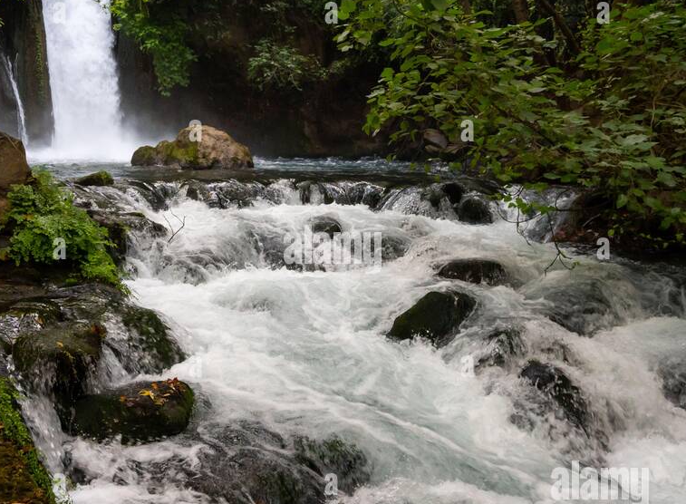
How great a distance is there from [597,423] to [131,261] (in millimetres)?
6127

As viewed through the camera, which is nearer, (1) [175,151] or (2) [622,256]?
(2) [622,256]

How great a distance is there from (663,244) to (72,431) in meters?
6.67

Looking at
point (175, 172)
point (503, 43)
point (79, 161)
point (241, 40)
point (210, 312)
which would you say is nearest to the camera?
point (503, 43)

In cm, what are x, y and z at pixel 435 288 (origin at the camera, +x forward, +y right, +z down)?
(740, 120, 50)

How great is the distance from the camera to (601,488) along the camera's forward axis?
4.56 m

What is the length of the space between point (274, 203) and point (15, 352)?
23.6 feet

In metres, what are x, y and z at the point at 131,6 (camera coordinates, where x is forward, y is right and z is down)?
(19.78, -7.18, -8.25)

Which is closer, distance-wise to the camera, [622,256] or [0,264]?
[0,264]

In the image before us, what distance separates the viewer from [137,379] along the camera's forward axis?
5.09 m

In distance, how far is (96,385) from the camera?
473 cm

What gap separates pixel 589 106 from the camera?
21.3 ft

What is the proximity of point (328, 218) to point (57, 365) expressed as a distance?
5.99m

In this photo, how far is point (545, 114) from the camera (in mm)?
5443

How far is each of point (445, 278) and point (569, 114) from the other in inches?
135

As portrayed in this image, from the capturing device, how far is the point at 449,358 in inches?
248

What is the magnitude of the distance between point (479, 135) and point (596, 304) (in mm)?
2846

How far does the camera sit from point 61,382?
453cm

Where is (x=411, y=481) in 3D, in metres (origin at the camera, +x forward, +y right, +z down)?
(4.45, 0.55, 1.85)

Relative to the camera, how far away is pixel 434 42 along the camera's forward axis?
5299 millimetres

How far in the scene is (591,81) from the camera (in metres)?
5.79

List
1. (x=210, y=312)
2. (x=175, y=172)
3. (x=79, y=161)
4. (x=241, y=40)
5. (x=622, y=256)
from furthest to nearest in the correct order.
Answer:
(x=241, y=40) → (x=79, y=161) → (x=175, y=172) → (x=622, y=256) → (x=210, y=312)

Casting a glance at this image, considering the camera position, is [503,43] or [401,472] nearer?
[401,472]
